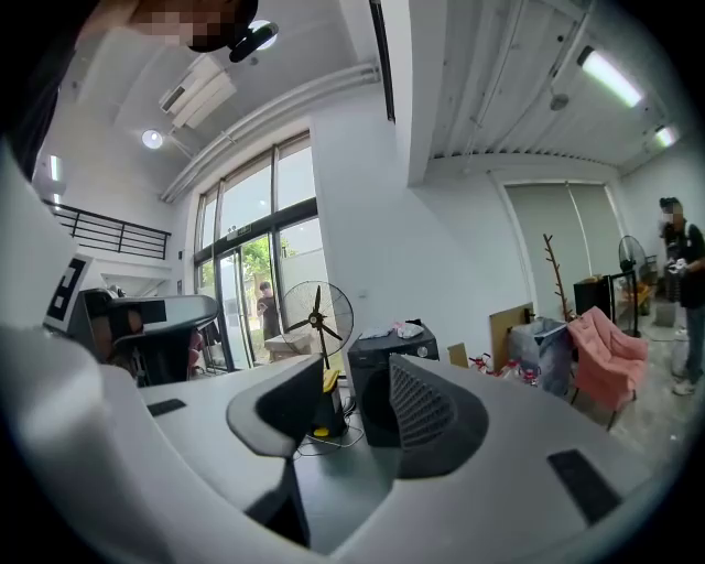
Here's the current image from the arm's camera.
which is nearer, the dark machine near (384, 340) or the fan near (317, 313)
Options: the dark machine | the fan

the dark machine

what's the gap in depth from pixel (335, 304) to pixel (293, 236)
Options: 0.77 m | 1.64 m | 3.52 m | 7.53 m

0.77 m

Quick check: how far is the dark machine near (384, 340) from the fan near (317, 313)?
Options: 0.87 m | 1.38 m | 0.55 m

0.87 m

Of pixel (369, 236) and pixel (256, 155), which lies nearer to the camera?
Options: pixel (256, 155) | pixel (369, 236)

pixel (369, 236)

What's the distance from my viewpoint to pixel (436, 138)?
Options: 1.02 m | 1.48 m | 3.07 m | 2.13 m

1.48 m

